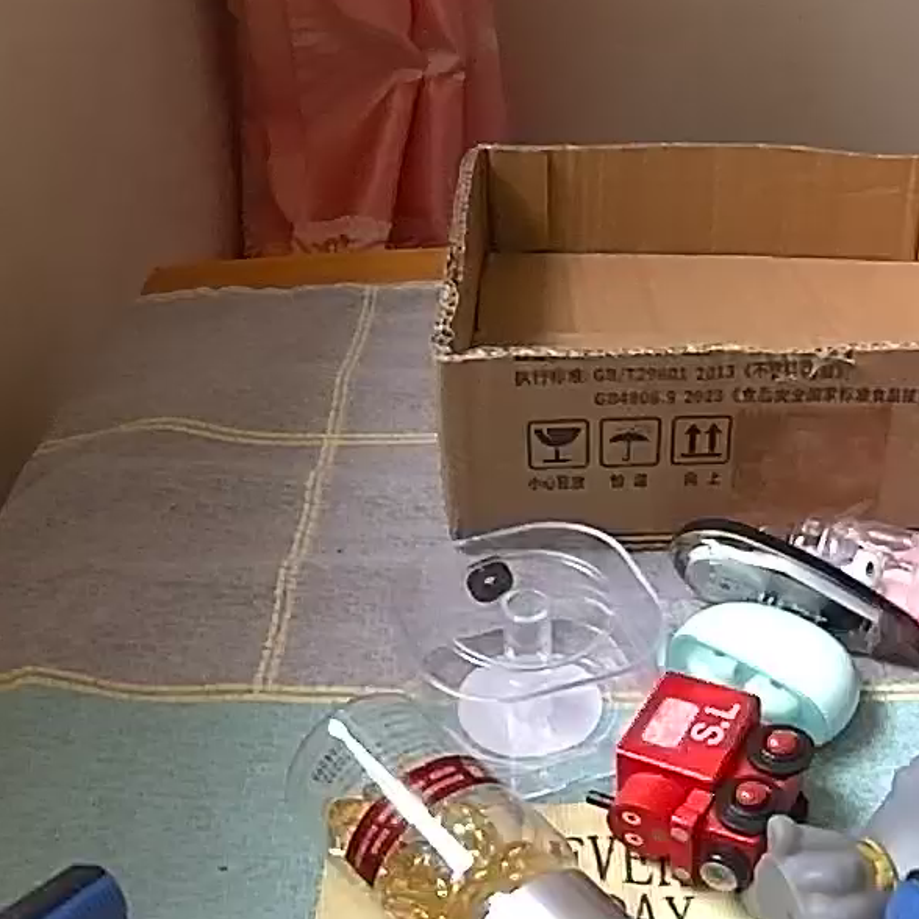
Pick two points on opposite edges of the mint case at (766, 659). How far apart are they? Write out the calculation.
Actual span: about 5.8 cm
Edge pixels: (686, 619), (857, 706)
Span in the image = sqrt((857 - 686)^2 + (706 - 619)^2) = 192 px
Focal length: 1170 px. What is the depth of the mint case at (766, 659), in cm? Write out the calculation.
Distance from the camera = focal length * actual span / span in the image = 1170 * 5.8 / 192 = 35.3 cm
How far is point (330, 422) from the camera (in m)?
0.485
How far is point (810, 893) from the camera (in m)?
0.249
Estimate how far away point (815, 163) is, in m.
0.560
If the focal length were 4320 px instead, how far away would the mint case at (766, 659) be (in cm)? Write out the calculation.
Distance from the camera = focal length * actual span / span in the image = 4320 * 5.8 / 192 = 130.5 cm
